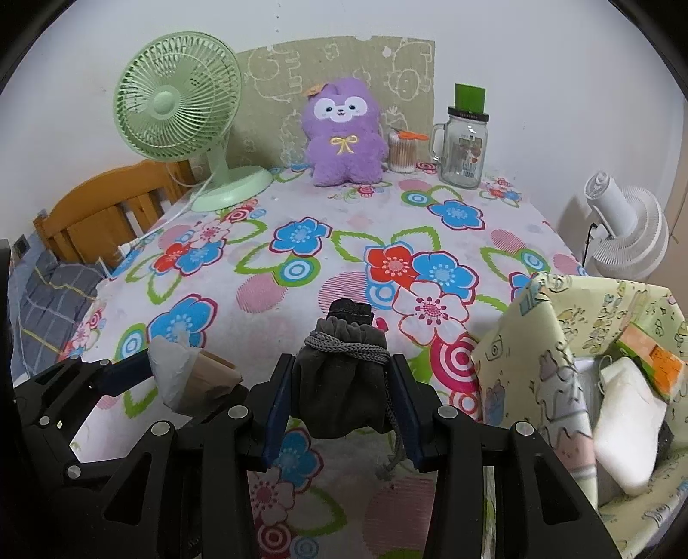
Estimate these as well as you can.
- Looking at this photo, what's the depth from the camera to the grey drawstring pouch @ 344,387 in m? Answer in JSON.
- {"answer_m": 0.105}
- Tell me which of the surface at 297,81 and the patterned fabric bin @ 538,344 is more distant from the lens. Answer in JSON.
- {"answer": "surface at 297,81"}
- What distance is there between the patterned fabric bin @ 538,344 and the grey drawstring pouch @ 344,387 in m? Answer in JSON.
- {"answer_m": 0.090}
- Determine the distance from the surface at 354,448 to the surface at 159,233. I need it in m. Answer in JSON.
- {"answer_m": 0.446}
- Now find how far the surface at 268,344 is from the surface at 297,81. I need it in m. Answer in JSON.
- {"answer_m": 0.495}
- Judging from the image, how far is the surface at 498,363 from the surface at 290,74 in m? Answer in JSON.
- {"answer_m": 0.568}
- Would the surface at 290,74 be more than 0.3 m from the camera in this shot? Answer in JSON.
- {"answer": true}
